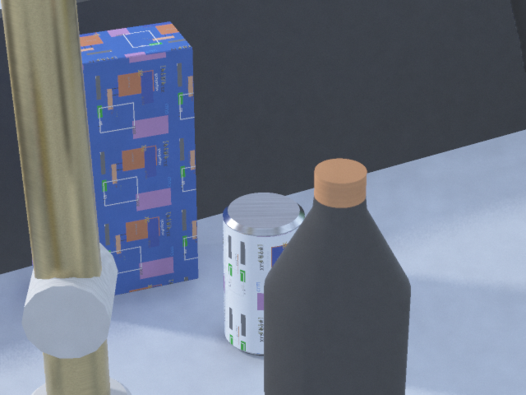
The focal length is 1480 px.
The distance from the camera to pixel [54, 257] comes out to 3 feet.
In this image, the depth of the can @ [251, 259] is roughly 4 feet.
The distance of pixel [211, 221] from pixel [357, 14] is about 1 foot.
The scene depth at pixel [256, 291] is 4 feet.
The distance from the camera to pixel [122, 267] comes out to 4 feet.
When pixel [232, 328] and pixel [357, 14] are compared by camera distance, the farther is pixel [357, 14].
